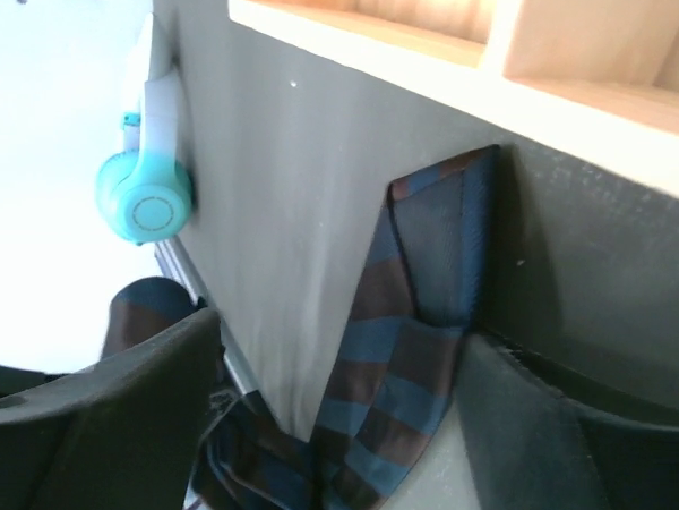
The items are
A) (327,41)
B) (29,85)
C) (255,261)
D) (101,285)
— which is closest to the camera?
(327,41)

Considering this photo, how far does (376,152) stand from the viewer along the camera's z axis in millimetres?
171

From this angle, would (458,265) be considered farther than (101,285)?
No

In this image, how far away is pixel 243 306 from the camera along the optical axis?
34.6 centimetres

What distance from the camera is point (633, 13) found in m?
0.070

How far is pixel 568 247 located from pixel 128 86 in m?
0.504

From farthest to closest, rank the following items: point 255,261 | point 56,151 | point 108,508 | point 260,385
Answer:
1. point 56,151
2. point 260,385
3. point 255,261
4. point 108,508

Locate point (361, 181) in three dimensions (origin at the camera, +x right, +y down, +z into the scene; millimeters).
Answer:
(9, -30, 183)

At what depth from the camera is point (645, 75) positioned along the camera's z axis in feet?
0.259

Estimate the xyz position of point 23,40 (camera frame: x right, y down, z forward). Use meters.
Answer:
(-0.330, -0.224, 0.461)

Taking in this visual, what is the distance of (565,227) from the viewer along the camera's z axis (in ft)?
0.362

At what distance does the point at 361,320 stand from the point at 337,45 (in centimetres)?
11.1

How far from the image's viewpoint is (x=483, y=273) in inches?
4.96

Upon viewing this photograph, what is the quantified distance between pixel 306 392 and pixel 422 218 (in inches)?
6.80

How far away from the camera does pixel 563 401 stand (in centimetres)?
7.5

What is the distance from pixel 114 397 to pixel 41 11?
54.0cm

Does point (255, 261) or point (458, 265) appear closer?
point (458, 265)

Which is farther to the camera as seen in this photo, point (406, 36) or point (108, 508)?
point (406, 36)

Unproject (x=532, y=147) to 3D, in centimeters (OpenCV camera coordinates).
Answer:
(5.0, -2.8, 11.5)

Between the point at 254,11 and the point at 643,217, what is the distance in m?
0.115

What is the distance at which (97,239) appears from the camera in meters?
0.619

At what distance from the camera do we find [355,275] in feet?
0.652

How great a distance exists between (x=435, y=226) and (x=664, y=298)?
2.27 inches
